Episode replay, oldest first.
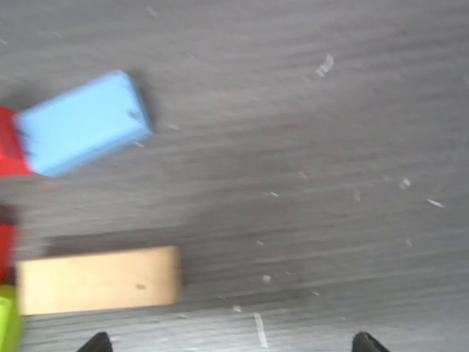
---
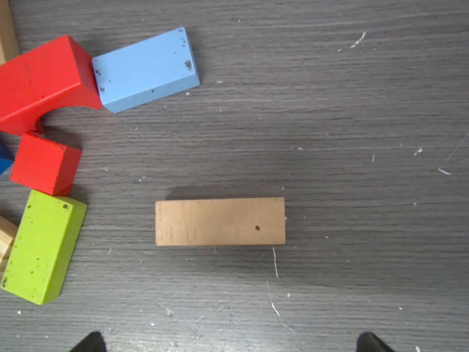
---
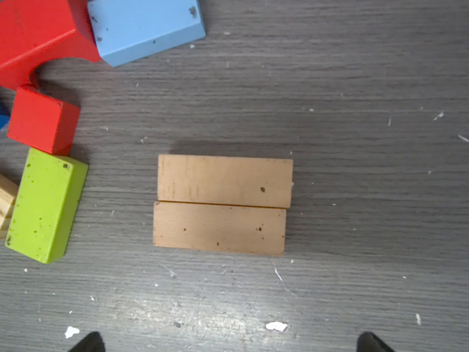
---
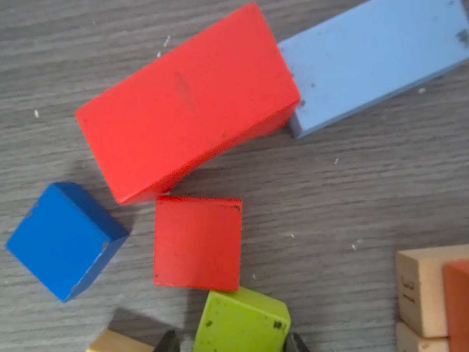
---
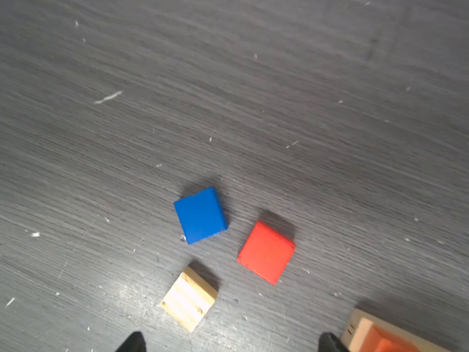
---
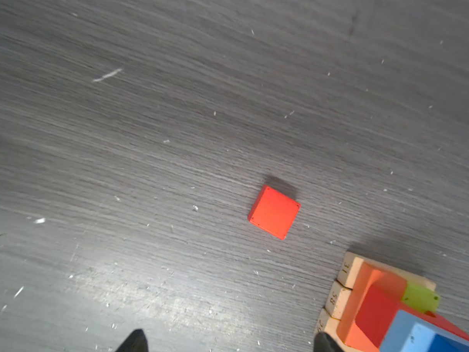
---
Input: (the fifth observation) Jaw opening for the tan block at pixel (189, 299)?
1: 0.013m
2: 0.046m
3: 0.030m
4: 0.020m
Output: 3
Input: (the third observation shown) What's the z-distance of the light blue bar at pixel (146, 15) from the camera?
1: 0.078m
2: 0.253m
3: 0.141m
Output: 3
